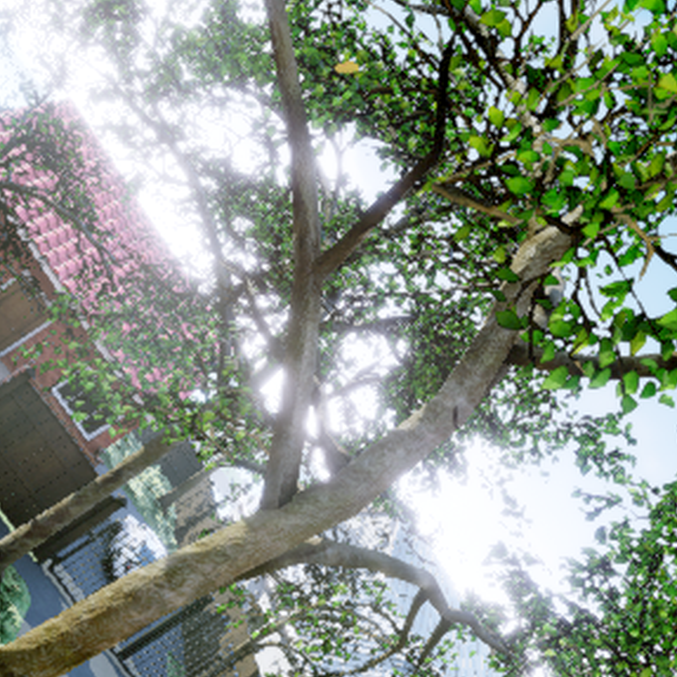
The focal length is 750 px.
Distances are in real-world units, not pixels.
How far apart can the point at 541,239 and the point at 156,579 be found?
452cm

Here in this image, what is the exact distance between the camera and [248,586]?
2995cm

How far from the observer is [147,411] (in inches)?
367

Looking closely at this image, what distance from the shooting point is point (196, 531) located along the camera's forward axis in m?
33.0

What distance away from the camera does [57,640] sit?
5.46m

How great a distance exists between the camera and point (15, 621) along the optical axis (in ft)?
47.6

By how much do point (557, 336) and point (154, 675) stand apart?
19651 mm

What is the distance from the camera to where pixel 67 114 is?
25514 millimetres

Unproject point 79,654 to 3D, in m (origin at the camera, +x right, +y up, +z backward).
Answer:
(-2.02, -2.46, -5.49)

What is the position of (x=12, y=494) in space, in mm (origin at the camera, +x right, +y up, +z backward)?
(-8459, -4047, -18291)

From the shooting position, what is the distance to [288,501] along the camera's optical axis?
620 cm

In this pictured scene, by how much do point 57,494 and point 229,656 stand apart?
7.40 metres

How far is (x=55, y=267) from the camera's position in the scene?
70.0ft

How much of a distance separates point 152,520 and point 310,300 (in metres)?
27.5

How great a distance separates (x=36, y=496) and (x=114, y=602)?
12.8 metres

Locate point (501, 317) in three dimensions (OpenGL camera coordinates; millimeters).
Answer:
(767, 90, -3893)

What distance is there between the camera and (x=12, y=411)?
16.7 m
